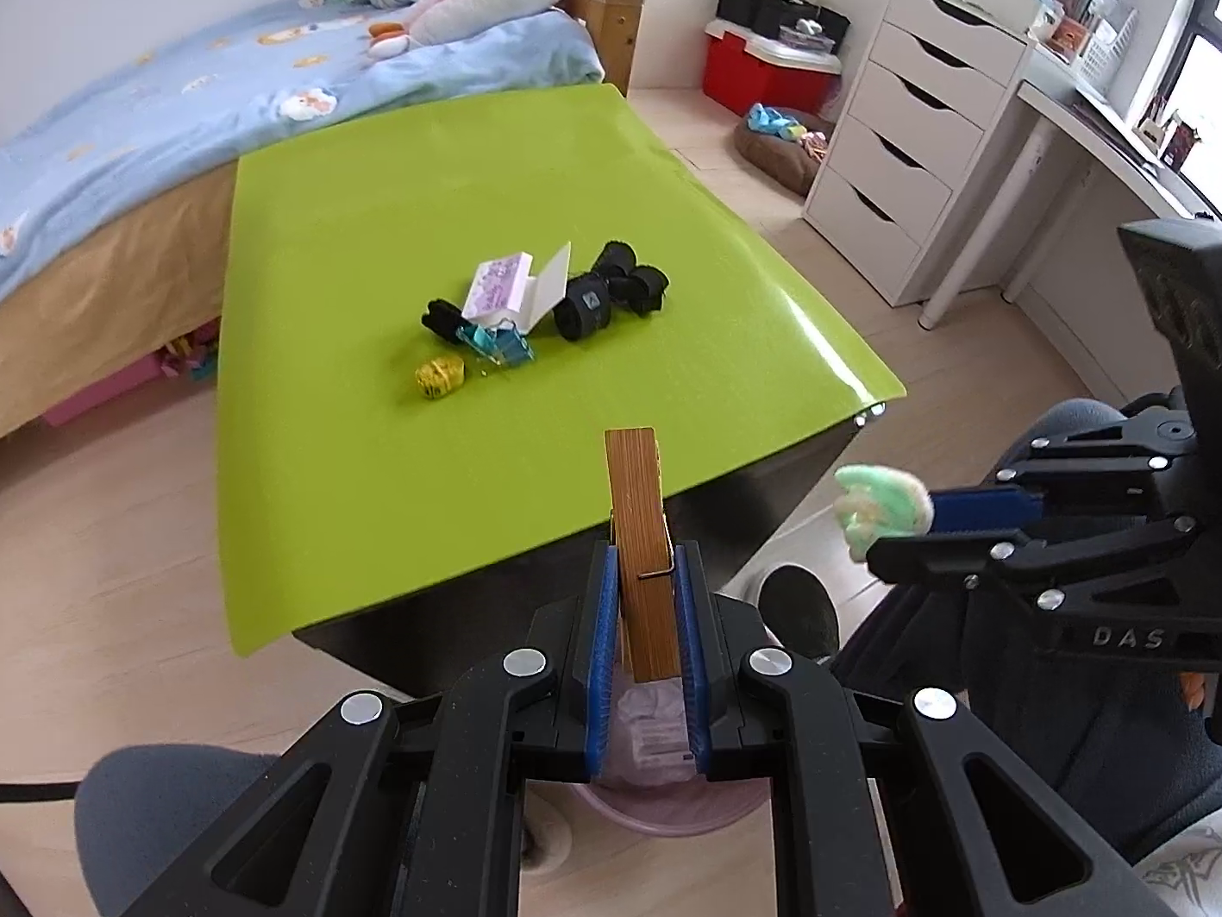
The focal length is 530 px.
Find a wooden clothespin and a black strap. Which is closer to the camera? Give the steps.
Wooden clothespin: pixel (640, 537), depth ≈ 12.0 cm
Black strap: pixel (609, 291), depth ≈ 34.1 cm
Comparison: 12.0 < 34.1
Closer to the camera: wooden clothespin
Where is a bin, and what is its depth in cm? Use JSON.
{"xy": [665, 805], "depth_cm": 40.8}
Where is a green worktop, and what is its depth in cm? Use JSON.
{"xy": [364, 450], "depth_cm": 26.7}
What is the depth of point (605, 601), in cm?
9.7
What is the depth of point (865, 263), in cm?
111.8
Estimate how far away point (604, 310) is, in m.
0.33
